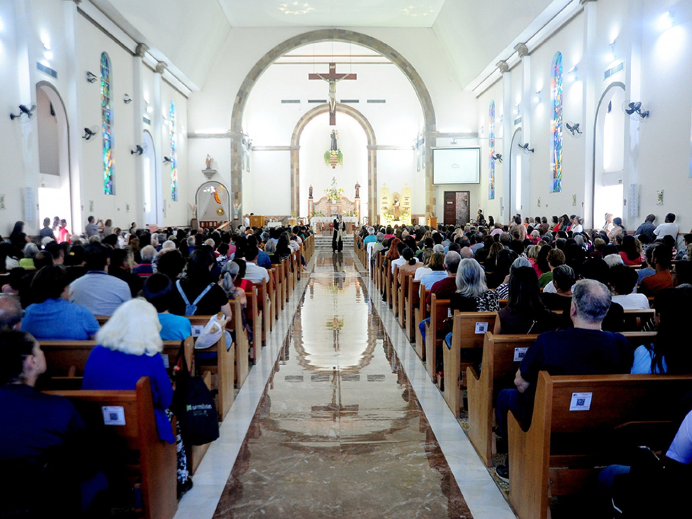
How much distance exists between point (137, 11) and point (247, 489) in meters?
13.1

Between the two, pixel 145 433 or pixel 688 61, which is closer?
pixel 145 433

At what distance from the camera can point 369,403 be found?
427 centimetres

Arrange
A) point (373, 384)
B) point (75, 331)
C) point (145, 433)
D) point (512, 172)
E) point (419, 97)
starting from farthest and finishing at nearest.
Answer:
1. point (419, 97)
2. point (512, 172)
3. point (373, 384)
4. point (75, 331)
5. point (145, 433)

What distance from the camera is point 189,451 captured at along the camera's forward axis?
3.12 m

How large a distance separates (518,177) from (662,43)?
8397 millimetres

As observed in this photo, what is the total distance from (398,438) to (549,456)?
1339mm

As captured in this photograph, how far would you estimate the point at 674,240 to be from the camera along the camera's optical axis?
849 centimetres

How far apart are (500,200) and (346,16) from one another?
321 inches

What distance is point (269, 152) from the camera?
2690 centimetres

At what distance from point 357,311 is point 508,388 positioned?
196 inches

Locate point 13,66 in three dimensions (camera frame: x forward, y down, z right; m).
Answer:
(9.62, -3.18, -5.48)

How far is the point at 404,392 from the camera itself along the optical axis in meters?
4.52

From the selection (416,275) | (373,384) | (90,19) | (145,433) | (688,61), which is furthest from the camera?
(90,19)

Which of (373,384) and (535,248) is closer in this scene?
(373,384)

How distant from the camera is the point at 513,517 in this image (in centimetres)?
270

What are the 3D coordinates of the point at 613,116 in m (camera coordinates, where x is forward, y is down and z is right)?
(13.87, -3.38, 6.33)

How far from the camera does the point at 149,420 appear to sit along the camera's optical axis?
237cm

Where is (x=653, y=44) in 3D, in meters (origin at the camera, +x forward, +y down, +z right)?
(10.09, -3.69, 5.28)

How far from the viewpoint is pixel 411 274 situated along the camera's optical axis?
6375 millimetres

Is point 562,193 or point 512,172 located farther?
point 512,172

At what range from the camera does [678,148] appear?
948 cm

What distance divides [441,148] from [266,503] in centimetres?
1986
